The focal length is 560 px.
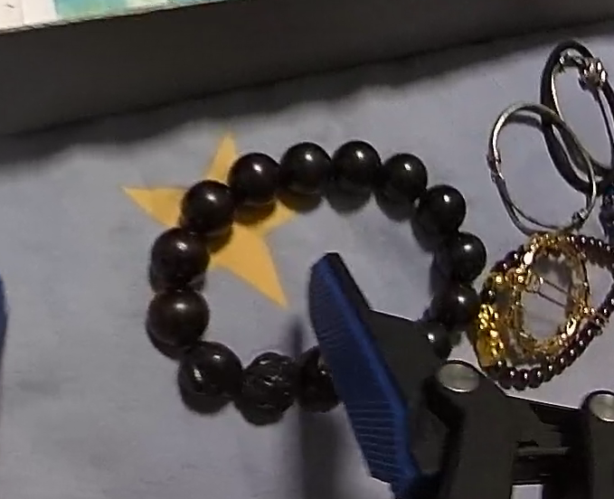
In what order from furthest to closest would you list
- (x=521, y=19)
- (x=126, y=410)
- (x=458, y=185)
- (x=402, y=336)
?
1. (x=521, y=19)
2. (x=458, y=185)
3. (x=126, y=410)
4. (x=402, y=336)

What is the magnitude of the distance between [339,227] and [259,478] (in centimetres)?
7.0

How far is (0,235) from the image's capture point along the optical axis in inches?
4.96

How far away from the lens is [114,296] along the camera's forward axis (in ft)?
0.425

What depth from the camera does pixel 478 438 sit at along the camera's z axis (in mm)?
76

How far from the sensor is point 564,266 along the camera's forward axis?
17.1cm

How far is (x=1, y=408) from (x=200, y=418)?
0.046 metres

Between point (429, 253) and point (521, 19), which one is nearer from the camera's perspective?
point (429, 253)

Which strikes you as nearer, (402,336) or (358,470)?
(402,336)

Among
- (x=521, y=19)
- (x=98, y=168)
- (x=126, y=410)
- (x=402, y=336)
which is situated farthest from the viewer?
(x=521, y=19)

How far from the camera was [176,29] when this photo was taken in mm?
128

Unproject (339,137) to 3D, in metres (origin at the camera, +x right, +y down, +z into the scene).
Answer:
(0.010, -0.033, 0.165)

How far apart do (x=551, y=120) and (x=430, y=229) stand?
7.4 cm

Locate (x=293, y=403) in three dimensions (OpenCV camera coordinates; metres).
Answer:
(-0.002, 0.038, 0.133)

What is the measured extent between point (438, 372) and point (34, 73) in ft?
0.370

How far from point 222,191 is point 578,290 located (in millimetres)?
122

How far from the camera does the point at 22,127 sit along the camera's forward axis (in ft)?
0.437

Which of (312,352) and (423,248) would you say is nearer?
(312,352)

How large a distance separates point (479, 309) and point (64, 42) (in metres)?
0.132

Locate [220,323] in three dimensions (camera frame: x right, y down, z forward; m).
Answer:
(-0.021, 0.018, 0.136)

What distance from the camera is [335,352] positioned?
0.109 m

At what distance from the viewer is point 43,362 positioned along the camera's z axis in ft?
0.385

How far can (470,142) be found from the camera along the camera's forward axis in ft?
0.584
